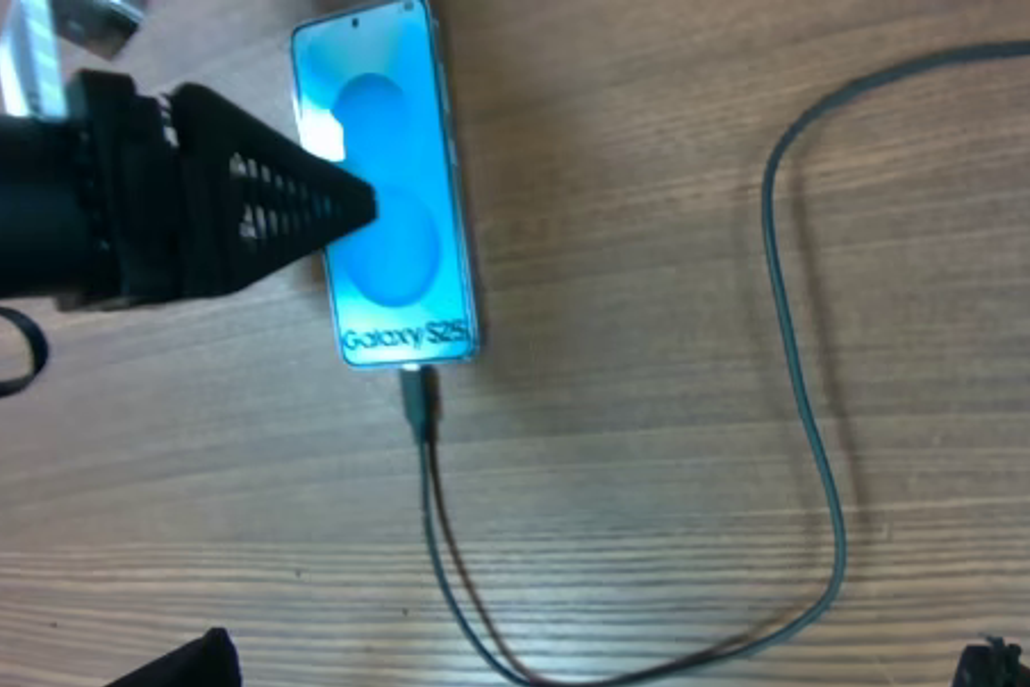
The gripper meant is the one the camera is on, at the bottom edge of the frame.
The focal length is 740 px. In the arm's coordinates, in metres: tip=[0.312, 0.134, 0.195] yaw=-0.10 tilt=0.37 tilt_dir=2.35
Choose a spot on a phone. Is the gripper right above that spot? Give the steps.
Phone: pixel (371, 105)
Spot straight below the gripper: (750, 398)
Error right in the picture: about -0.158 m
Error up in the picture: about 0.116 m
Picture right, in the arm's axes = (cos(yaw), sin(yaw)) = (cos(-0.10), sin(-0.10)) = (0.995, -0.100)
Picture up, in the arm's axes = (-sin(yaw), cos(yaw)) = (0.100, 0.995)
Move = error right * picture right + error up * picture up = -0.158 * (0.995, -0.100) + 0.116 * (0.100, 0.995) = (-0.146, 0.131) m
Goal = tip + move = (0.312, 0.134) + (-0.146, 0.131) = (0.166, 0.265) m
Length of the move = sqrt((-0.146)^2 + 0.131^2) = 0.196 m
Lined up (within 0.02 m)? 0.196 >= 0.02, so no
